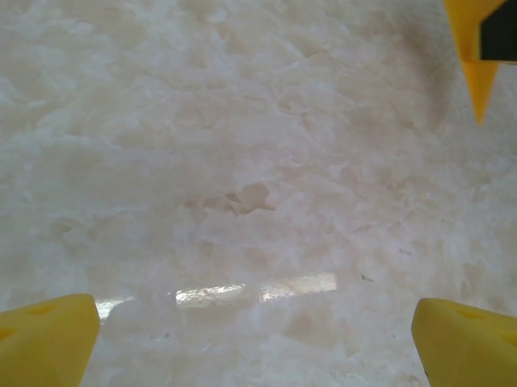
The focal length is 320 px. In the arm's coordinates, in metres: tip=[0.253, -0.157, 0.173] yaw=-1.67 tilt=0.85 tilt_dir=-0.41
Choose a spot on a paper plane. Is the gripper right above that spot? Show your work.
Paper plane: pixel (477, 65)
Where the gripper would land: (183, 309)
Offset right in the image ~ 0.253 m
Offset up in the image ~ 0.225 m
Image right, in the arm's axes = (cos(yaw), sin(yaw)) = (cos(-1.67), sin(-1.67)) = (-0.099, -0.995)
Image up, in the arm's axes = (-sin(yaw), cos(yaw)) = (0.995, -0.099)
Move = offset right * image right + offset up * image up = 0.253 * (-0.099, -0.995) + 0.225 * (0.995, -0.099) = (0.199, -0.274) m
Goal = tip + move = (0.253, -0.157) + (0.199, -0.274) = (0.452, -0.431) m
Length of the move = sqrt(0.199**2 + (-0.274)**2) = 0.339 m
Lined up (within 0.02 m)? 0.339 >= 0.02, so no
